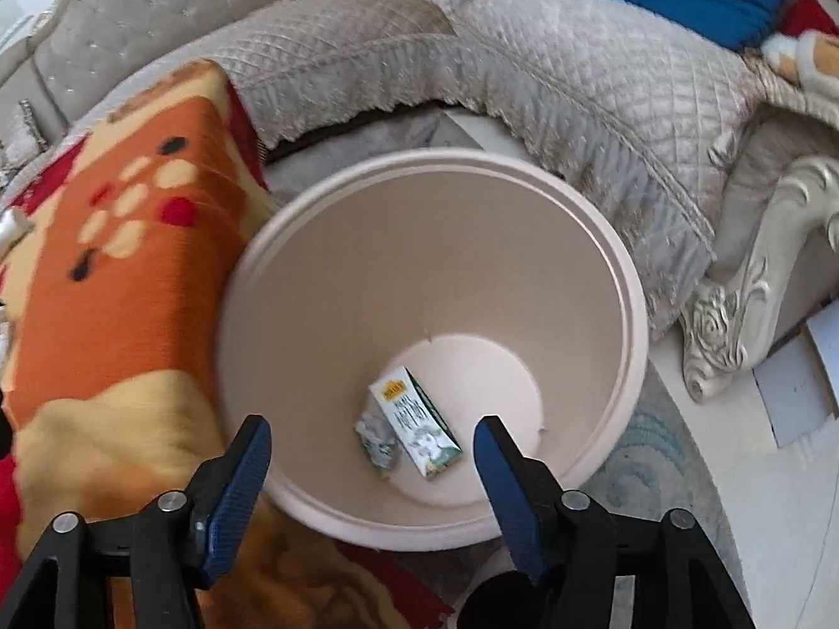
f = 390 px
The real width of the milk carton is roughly 4.9 cm.
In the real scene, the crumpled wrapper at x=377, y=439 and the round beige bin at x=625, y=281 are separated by 29.4 cm, point to point.
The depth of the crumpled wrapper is 40.1 cm.
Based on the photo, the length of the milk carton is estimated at 11.7 cm.
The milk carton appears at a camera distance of 39.1 cm.
